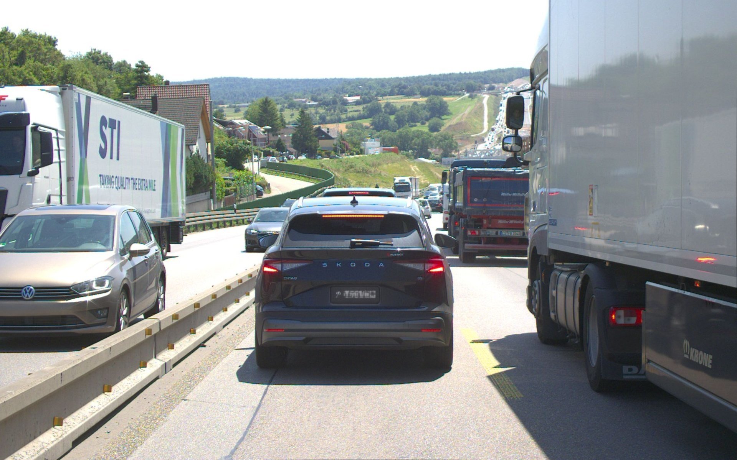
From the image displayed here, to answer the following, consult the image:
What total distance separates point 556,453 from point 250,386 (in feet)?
12.2

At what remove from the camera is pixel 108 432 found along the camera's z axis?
351 inches

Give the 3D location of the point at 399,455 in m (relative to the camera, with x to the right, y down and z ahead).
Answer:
(0.21, 1.41, 8.12)

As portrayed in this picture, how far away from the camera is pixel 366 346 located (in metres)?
11.2

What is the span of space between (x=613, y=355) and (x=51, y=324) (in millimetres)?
7040

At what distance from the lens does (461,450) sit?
8.33 metres

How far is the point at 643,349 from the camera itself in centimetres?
974

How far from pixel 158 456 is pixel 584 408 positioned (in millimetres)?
3471

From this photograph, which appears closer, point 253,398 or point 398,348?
point 253,398

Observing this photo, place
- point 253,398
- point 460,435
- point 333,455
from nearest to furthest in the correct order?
1. point 333,455
2. point 460,435
3. point 253,398

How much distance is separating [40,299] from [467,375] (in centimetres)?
543

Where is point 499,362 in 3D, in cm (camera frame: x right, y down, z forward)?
(131, 133, 1291)

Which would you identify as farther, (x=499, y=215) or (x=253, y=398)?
(x=499, y=215)

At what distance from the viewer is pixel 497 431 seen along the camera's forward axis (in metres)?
9.00

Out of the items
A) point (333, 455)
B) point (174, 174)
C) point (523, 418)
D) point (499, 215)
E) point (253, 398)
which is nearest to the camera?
point (333, 455)

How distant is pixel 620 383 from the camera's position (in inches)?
387

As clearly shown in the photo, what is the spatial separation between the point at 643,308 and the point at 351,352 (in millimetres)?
2700

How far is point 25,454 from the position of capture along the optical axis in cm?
727

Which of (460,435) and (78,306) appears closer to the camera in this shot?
(460,435)

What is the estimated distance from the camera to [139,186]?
31.7 m

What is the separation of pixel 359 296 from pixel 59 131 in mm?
14900

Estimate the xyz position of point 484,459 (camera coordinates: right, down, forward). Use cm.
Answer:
(73, 142, 802)

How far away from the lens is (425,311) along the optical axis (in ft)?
36.6
